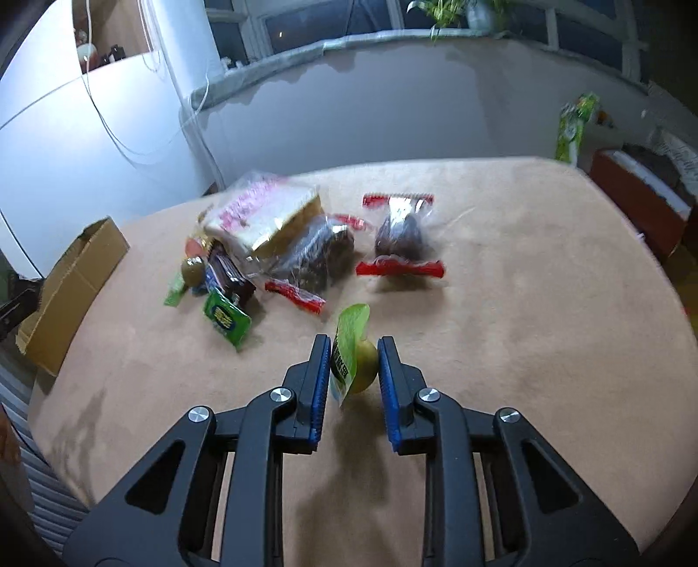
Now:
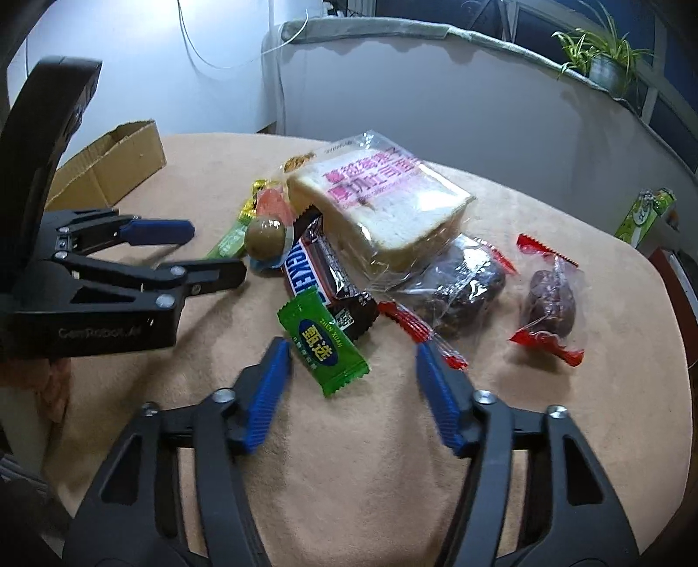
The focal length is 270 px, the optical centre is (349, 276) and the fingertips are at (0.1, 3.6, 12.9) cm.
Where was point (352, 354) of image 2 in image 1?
[242, 317]
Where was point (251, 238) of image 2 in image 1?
[185, 274]
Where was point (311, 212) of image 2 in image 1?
[215, 244]
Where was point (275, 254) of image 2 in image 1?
[202, 279]
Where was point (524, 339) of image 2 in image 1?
[368, 270]
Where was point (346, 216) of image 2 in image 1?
[230, 238]
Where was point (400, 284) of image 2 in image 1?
[272, 266]
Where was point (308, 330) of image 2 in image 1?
[216, 311]
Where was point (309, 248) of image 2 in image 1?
[213, 265]
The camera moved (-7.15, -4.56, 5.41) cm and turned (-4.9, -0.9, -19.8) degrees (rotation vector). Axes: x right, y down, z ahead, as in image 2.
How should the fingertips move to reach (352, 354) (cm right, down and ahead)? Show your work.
Same point in image 1: (242, 317)
Lens distortion: too large to triangulate
Depth by eye ≈ 11.0 cm
Right of the camera = (x - centre x) × depth / focal length = (352 - 349) × 11.0 / 270 = 0.1 cm
Down from the camera = (y - centre y) × depth / focal length = (354 - 276) × 11.0 / 270 = 3.2 cm
Offset = (right, down, depth) - fingertips = (0.1, 3.2, 11.0) - (0.1, 3.6, 12.9) = (0.0, -0.4, -1.9) cm
Would the fingertips close on that exact spot? yes
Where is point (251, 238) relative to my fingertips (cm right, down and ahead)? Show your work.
Same point in image 1: (185, 274)
Lens distortion: too large to triangulate
Depth by eye ≈ 15.1 cm
Right of the camera ≈ -5.8 cm
Down from the camera ≈ -2.2 cm
Offset = (right, down, depth) - fingertips = (-5.8, -2.2, 15.1) - (0.1, 3.6, 12.9) = (-5.9, -5.8, 2.2) cm
Would the fingertips close on that exact spot? no
